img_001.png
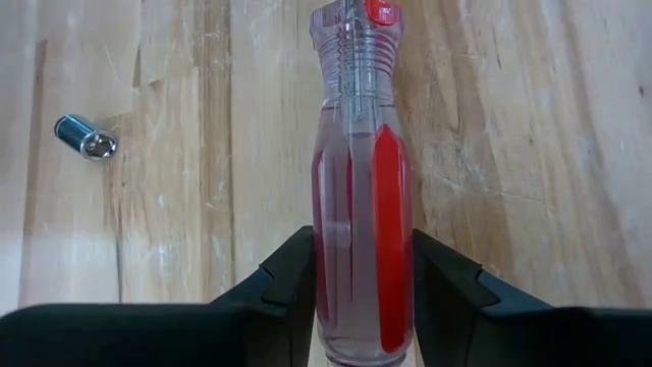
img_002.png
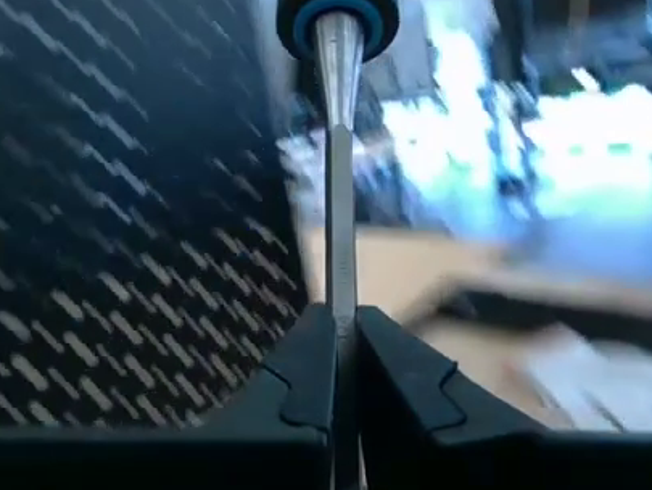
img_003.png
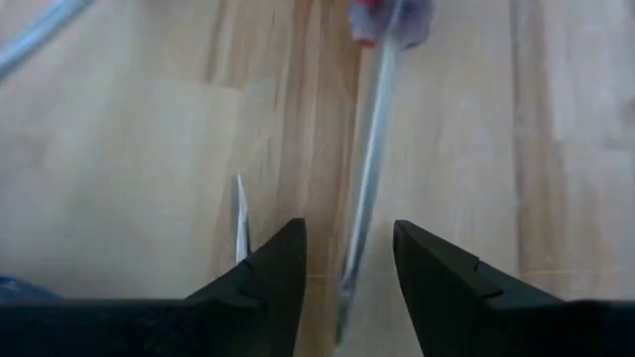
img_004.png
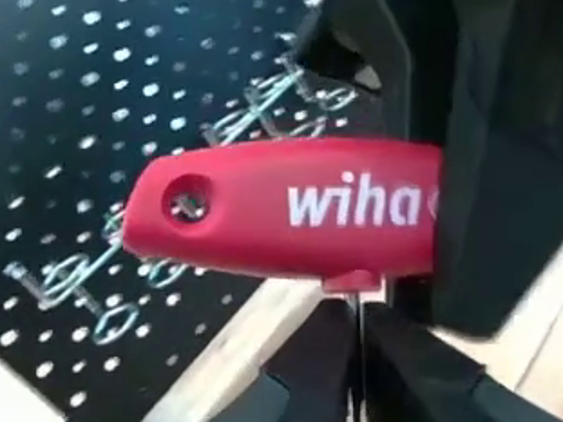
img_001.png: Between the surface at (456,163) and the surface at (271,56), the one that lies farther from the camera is the surface at (271,56).
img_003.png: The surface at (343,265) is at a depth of 112 mm.
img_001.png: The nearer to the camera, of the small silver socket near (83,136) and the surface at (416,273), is the surface at (416,273).
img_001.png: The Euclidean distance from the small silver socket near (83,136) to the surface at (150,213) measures 51 mm.
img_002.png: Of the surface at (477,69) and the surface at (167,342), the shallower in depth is the surface at (167,342).
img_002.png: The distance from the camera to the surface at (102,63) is 258 mm.
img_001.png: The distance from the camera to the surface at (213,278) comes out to 141 mm.
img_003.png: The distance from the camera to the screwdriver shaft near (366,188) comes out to 120 mm.
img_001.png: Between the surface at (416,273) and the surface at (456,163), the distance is 43 mm.
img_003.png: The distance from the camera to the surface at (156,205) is 108 mm.
